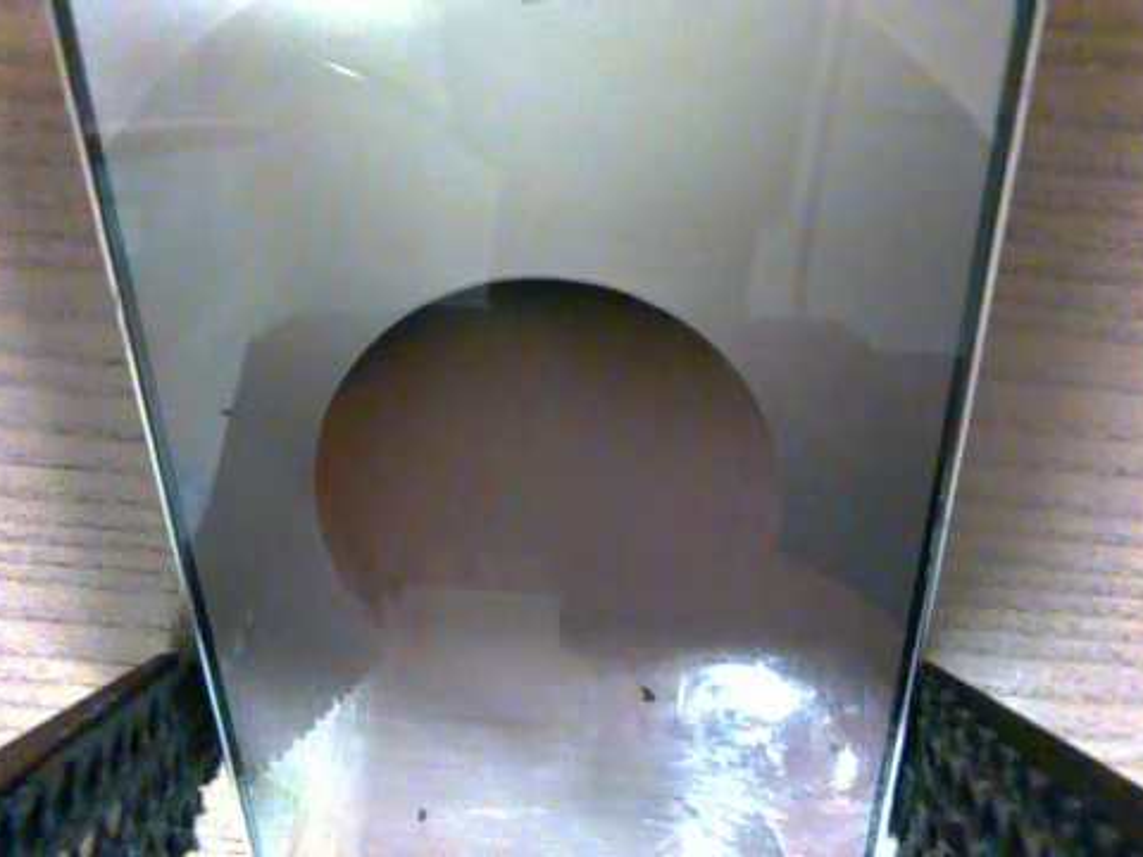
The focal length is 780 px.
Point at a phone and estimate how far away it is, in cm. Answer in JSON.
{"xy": [551, 251], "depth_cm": 7.1}
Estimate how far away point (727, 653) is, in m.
0.087
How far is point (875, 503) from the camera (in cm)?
8.1
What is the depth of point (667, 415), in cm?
7.7
